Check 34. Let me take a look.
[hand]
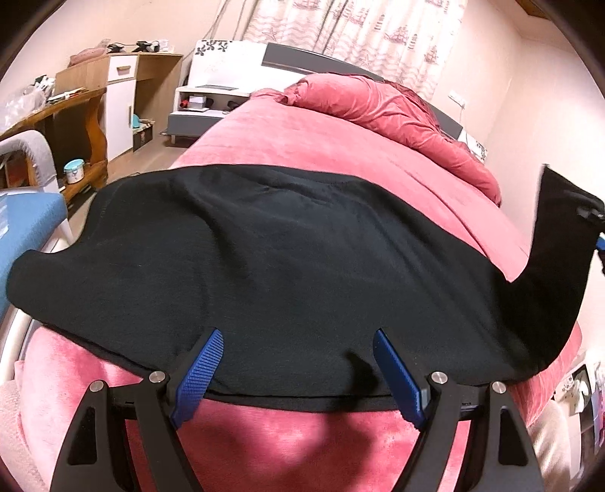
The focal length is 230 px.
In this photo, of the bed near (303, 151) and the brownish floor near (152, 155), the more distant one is the brownish floor.
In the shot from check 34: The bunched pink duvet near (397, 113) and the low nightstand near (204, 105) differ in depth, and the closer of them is the bunched pink duvet.
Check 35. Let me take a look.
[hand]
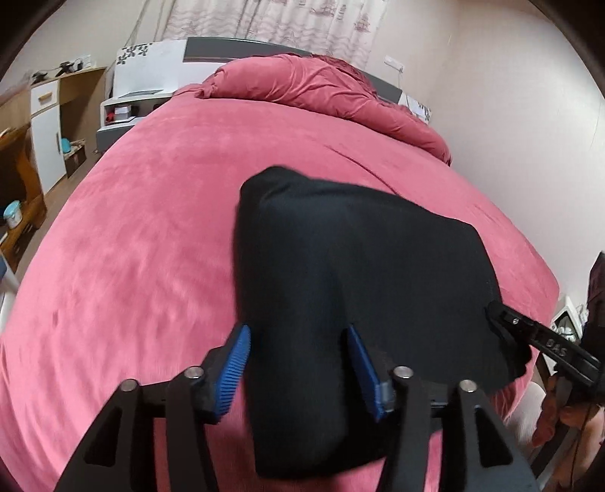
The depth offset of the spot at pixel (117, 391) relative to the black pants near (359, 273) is -4.0 inches.
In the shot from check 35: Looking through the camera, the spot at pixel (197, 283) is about 6.6 inches away.
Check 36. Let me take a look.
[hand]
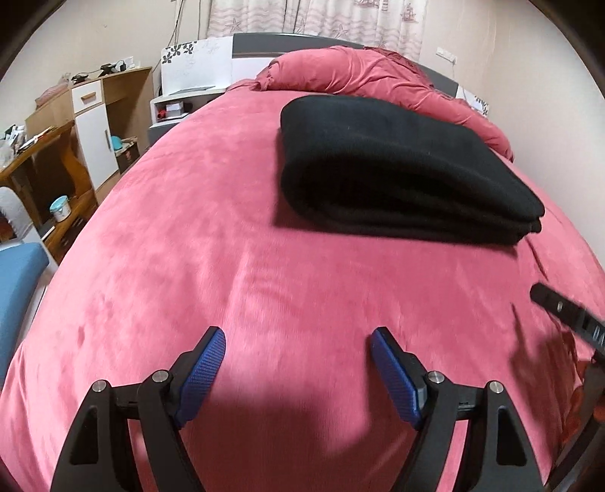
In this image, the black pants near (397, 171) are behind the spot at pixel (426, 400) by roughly 2.6 inches.
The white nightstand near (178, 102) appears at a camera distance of 44.4 inches.
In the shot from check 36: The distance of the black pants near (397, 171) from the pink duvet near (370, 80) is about 40.4 inches.
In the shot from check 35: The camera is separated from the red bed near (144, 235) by 7.3 inches.
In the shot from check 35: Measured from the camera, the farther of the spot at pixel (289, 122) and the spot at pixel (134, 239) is the spot at pixel (289, 122).
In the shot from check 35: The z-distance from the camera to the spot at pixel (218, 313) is 6.2 inches.
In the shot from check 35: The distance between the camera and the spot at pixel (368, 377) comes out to 2.9 inches.
